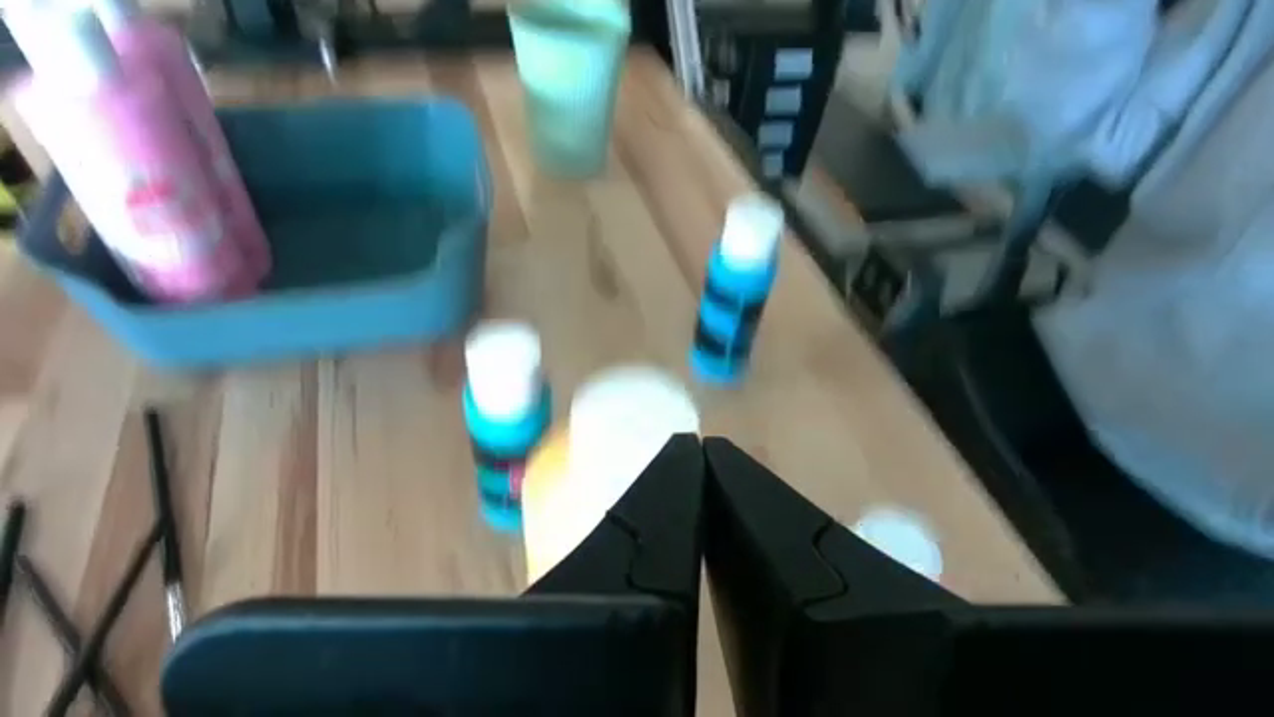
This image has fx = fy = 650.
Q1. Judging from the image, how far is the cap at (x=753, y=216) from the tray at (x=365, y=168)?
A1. Estimated: 254 mm.

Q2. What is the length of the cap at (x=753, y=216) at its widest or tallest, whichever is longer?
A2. Around 37 mm, longest side.

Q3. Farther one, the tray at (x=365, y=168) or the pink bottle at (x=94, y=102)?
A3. The tray, I'd say.

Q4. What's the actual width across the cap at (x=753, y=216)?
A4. Maybe 26 mm.

